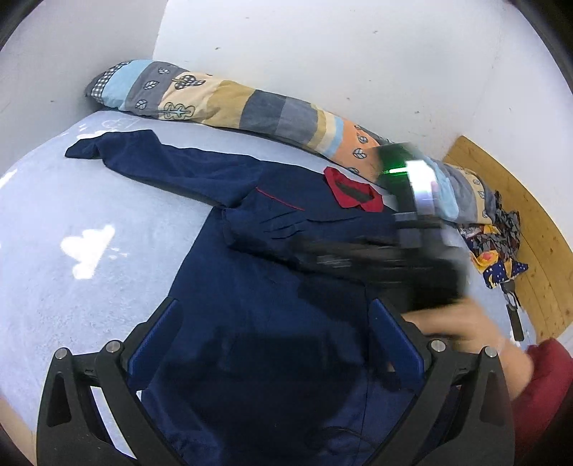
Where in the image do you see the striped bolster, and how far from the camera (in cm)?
[251, 104], 54.3 cm

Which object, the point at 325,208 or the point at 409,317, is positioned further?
the point at 325,208

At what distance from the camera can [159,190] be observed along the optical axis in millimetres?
319

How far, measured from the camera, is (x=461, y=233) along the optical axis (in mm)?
678

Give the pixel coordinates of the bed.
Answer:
(72, 215)

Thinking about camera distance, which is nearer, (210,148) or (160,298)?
(160,298)

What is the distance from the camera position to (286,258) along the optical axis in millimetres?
278

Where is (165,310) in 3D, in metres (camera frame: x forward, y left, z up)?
(0.090, 0.052, -0.035)

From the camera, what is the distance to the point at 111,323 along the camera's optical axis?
160 mm

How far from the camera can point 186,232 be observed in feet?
0.912

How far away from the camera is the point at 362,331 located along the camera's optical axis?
0.244 metres

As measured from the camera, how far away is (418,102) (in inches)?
34.55

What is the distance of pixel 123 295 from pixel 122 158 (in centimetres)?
28.9

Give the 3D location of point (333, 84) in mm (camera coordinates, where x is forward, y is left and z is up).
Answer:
(874, -277, 742)

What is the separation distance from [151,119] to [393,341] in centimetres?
73.8

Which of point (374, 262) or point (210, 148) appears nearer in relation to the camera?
point (374, 262)

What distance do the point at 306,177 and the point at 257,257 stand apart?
11.08 inches

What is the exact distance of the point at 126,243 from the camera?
232 mm

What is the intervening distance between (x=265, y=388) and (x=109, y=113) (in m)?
0.844
